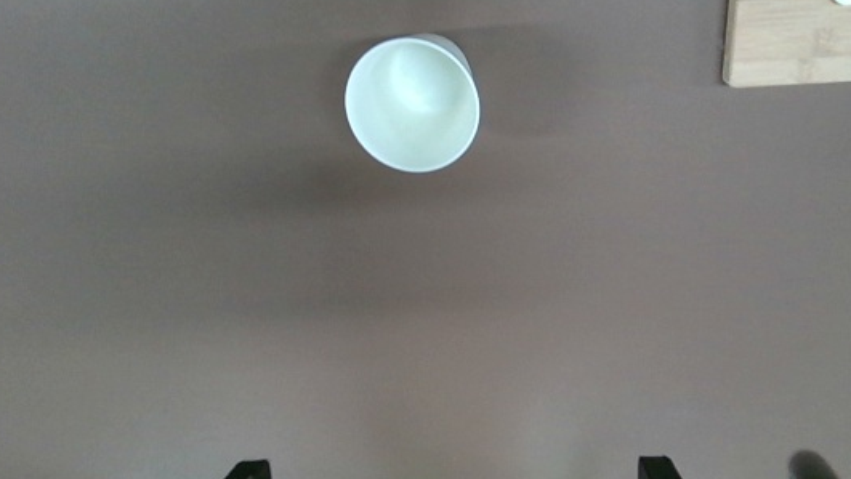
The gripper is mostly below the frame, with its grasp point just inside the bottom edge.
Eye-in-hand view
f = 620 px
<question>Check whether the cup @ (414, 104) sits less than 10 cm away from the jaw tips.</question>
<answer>no</answer>
